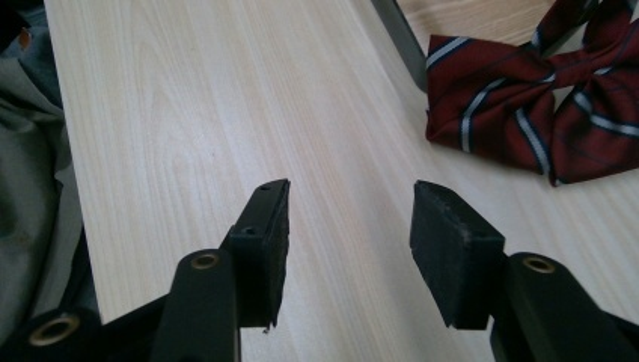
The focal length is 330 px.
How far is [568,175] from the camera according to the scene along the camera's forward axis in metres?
0.176

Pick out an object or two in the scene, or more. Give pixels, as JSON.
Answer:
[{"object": "striped tie", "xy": [519, 97]}]

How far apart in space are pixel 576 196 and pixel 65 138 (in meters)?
0.406

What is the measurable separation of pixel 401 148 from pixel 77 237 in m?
0.268

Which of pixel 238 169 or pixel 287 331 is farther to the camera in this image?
pixel 238 169

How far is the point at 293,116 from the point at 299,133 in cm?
1.2

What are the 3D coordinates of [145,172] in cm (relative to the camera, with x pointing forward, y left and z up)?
(21.4, 11.4, 0.5)

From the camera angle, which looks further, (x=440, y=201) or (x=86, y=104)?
(x=86, y=104)

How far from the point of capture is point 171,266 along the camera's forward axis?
0.197m

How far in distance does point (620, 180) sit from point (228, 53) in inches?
9.86

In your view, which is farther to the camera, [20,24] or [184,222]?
[20,24]

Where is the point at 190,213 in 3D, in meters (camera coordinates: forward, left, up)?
(0.204, 0.080, -0.020)

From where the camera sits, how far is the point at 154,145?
0.713 feet

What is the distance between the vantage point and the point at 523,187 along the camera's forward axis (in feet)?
0.607

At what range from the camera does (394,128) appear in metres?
0.202

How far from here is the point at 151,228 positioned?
0.670 feet

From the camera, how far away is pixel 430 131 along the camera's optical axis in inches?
7.52

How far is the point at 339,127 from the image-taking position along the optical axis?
20.6cm
